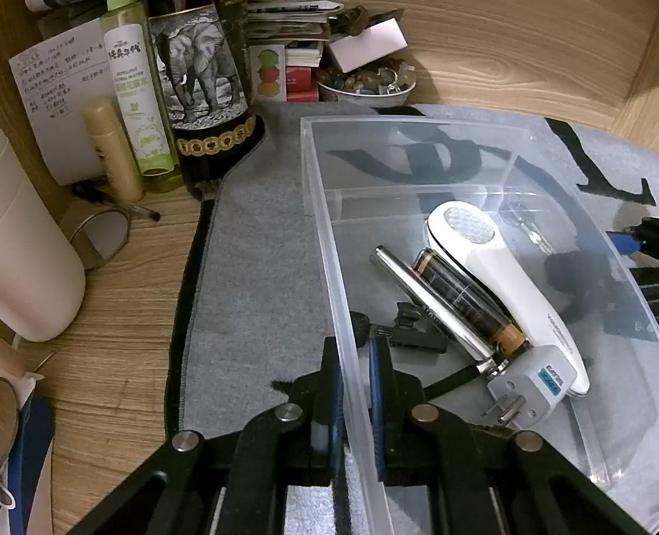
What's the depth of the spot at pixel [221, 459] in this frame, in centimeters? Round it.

7 cm

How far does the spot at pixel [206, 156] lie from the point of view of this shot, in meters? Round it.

0.22 m

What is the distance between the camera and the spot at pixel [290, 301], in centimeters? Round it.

20 cm

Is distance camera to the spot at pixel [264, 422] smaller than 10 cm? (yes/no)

yes

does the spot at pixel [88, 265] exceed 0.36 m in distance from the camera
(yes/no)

no

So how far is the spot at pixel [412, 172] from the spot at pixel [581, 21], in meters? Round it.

0.39 m

